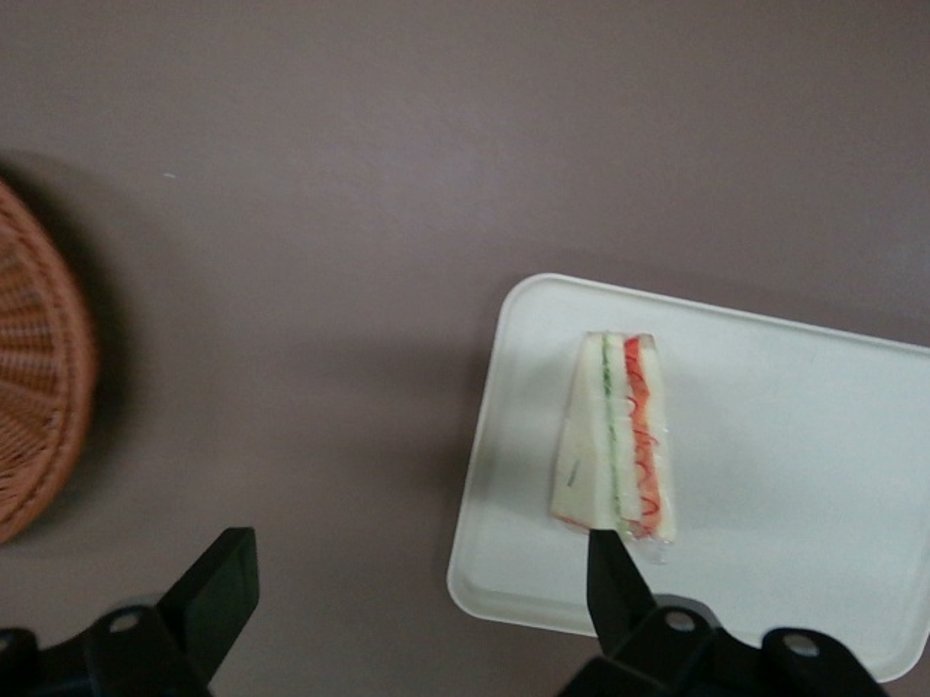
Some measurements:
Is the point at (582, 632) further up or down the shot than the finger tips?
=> Down
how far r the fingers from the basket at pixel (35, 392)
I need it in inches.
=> About 15 in
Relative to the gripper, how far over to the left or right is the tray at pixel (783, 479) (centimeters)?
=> 25 cm right
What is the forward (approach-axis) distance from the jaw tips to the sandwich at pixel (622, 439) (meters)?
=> About 0.19 m
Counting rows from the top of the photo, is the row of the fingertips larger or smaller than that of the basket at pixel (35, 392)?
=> Larger
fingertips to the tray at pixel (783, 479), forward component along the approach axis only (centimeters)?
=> About 24 cm
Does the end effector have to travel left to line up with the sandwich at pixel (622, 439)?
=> No
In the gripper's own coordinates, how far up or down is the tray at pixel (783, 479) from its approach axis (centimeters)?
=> 8 cm down
